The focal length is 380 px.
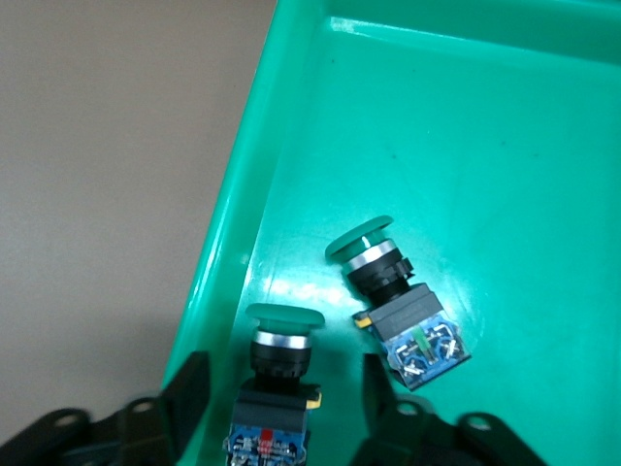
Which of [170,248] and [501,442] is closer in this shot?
[501,442]

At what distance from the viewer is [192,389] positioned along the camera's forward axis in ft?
0.442

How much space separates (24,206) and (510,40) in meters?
0.313

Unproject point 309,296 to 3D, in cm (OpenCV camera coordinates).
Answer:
(-0.2, 3.4, 20.6)

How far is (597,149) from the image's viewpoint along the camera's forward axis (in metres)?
0.220

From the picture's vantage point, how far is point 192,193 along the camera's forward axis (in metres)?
0.220

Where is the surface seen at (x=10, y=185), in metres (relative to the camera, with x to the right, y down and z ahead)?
(-0.183, -0.029, 0.224)

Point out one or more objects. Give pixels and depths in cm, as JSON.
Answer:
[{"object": "green button", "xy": [277, 383], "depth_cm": 17.3}]

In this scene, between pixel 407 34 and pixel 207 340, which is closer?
pixel 207 340

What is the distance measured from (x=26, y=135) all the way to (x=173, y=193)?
0.341 feet

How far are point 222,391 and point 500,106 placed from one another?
0.754ft

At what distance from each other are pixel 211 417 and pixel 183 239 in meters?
0.097

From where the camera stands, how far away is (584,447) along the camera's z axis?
18.5 cm

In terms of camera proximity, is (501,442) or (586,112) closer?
(501,442)

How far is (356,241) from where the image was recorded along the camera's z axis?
18.6 cm

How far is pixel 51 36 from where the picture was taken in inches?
9.77

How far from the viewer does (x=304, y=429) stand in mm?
169

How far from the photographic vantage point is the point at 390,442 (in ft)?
0.305
